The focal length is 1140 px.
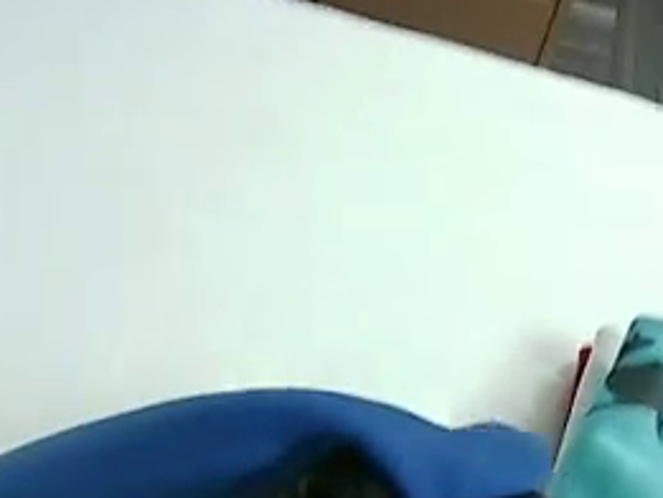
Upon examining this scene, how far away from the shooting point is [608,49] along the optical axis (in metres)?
1.61

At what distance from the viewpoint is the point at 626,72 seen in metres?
1.58

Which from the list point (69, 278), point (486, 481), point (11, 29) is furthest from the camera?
point (11, 29)

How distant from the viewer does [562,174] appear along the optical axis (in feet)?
1.47

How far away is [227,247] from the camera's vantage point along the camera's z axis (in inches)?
15.99

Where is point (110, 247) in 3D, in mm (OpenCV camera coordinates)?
(-74, 0, 400)

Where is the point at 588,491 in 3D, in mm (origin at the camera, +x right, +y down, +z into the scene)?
(65, 62, 285)

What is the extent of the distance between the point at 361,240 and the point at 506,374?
0.241 ft

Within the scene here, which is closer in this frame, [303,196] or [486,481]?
[486,481]

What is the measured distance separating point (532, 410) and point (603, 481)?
0.296 ft

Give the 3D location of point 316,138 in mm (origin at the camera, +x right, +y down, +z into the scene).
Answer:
(-6, -42, 444)

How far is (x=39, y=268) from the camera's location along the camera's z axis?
0.39m

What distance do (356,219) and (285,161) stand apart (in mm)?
37

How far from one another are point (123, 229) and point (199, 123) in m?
0.06

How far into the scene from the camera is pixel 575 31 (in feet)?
5.34

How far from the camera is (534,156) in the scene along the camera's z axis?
452 mm

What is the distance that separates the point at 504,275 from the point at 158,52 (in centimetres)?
16.2

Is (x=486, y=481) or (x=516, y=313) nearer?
(x=486, y=481)

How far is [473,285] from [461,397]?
4.8 cm

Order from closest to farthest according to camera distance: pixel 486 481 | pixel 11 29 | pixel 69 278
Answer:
pixel 486 481, pixel 69 278, pixel 11 29

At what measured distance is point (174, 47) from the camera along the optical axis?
0.47 metres

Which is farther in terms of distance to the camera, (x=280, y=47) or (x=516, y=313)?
(x=280, y=47)

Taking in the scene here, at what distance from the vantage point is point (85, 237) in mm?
402
